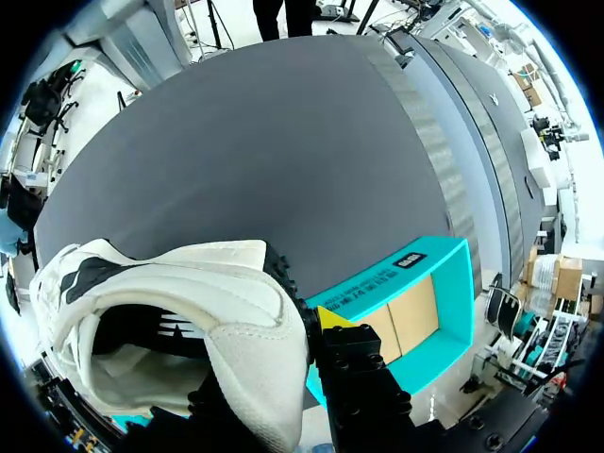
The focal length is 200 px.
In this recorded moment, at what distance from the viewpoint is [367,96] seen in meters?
0.399

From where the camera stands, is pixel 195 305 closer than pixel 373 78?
Yes

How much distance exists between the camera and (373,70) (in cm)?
40.3

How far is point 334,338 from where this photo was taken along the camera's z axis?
0.259ft

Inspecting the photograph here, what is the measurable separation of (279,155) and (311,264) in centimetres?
22.5

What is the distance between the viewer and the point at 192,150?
35.1 centimetres

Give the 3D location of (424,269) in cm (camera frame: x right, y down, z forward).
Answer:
(20.2, 6.2, 27.5)

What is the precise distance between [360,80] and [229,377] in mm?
594

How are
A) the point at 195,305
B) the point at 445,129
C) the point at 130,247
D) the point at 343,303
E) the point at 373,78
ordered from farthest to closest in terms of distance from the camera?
the point at 445,129 → the point at 373,78 → the point at 130,247 → the point at 343,303 → the point at 195,305

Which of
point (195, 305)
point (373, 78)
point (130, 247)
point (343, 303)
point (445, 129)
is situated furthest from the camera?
point (445, 129)

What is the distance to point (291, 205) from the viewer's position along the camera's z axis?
377mm

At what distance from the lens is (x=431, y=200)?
16.52 inches

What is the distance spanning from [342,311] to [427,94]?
68.5cm

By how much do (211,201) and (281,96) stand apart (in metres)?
0.277

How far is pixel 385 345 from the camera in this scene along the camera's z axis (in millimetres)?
403

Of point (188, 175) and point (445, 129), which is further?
point (445, 129)

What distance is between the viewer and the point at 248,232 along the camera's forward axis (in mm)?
367

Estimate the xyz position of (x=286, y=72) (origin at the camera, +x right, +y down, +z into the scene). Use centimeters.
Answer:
(-3.4, -39.0, 37.4)

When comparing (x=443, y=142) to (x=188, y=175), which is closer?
(x=188, y=175)

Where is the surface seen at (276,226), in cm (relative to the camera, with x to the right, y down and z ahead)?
(-4.4, -0.8, 37.4)

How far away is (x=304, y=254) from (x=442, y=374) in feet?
1.463

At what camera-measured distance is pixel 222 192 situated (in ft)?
1.183

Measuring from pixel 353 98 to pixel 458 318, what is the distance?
59.9 centimetres
